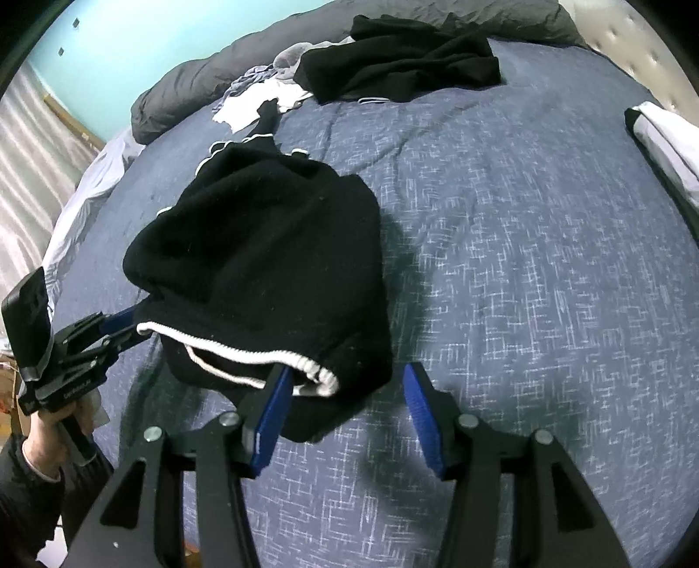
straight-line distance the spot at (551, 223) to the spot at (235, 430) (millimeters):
282
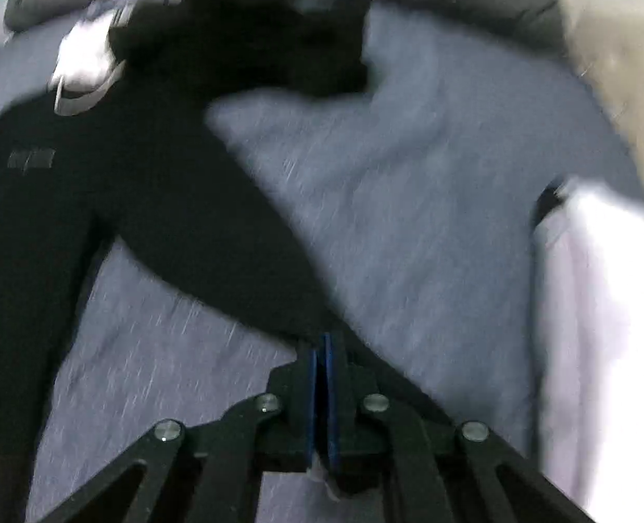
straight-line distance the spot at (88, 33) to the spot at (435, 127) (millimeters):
735
